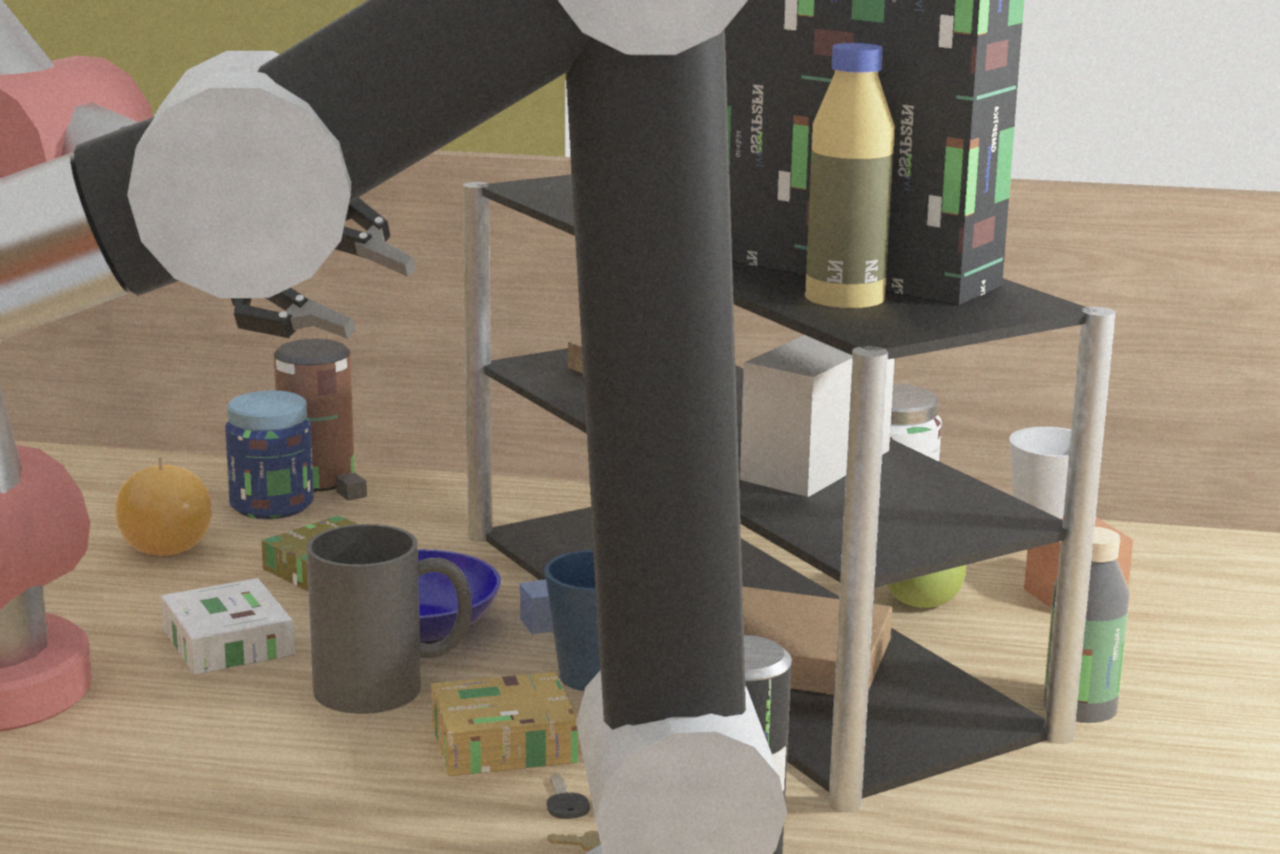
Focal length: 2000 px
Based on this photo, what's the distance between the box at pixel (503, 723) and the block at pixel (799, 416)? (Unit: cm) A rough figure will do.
28 cm
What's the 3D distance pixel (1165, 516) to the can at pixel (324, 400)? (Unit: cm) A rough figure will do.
84 cm
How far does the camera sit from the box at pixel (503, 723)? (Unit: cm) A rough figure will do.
128 cm
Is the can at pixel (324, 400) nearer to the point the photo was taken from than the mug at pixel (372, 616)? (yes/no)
no
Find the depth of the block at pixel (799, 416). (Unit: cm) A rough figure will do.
132 cm
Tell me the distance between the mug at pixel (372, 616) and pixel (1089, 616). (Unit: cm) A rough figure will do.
48 cm
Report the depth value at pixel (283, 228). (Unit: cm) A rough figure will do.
91 cm
